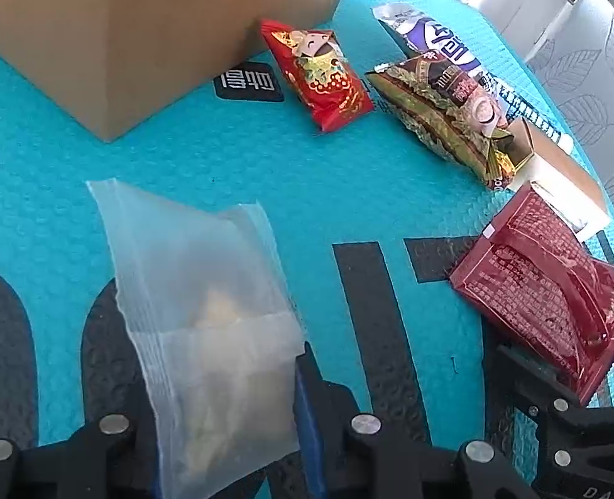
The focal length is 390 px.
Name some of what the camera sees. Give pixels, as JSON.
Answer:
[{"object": "clear bag", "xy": [212, 331]}]

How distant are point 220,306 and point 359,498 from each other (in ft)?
0.199

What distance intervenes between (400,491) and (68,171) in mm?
161

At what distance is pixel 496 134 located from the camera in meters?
0.205

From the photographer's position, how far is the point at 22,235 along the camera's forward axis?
118 millimetres

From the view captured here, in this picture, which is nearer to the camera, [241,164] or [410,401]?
[410,401]

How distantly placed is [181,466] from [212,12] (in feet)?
0.550

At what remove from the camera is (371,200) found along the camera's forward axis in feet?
0.618

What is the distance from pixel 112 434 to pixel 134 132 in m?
0.137

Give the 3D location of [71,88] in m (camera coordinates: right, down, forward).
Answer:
(-0.099, -0.071, 0.134)

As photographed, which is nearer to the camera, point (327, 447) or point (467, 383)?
point (327, 447)

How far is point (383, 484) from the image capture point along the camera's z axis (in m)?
0.062

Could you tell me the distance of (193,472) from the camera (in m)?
0.084

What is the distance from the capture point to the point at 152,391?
7.9cm

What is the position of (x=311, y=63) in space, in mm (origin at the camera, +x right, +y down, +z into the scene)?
(5, -94, 180)

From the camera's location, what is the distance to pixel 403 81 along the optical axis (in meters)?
0.200

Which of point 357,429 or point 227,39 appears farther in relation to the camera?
point 227,39

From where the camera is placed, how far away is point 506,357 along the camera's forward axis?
0.516ft
